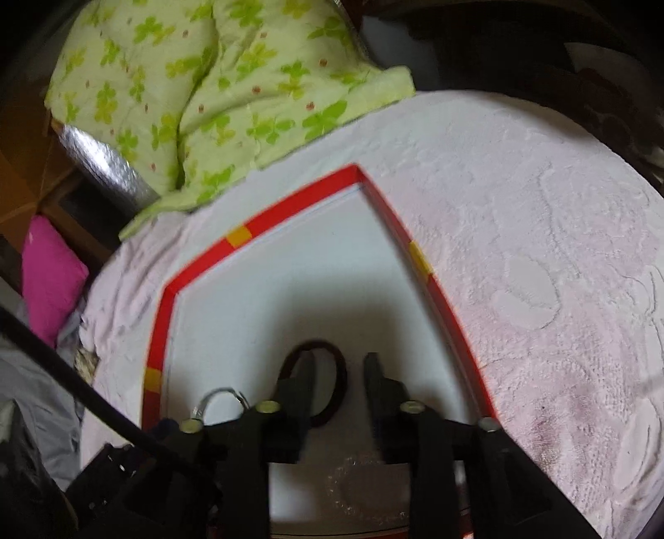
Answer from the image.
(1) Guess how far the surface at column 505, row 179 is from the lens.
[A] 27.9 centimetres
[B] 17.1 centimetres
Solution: B
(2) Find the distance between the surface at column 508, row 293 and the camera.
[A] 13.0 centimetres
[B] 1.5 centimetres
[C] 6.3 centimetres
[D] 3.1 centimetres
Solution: A
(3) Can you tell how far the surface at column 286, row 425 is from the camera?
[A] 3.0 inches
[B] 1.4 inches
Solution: A
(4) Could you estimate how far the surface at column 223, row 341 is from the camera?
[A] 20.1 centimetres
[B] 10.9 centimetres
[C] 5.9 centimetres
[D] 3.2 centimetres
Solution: A
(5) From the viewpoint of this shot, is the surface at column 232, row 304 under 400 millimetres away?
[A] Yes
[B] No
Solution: A
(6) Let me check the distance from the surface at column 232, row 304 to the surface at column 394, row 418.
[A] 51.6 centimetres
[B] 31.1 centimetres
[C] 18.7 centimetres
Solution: C
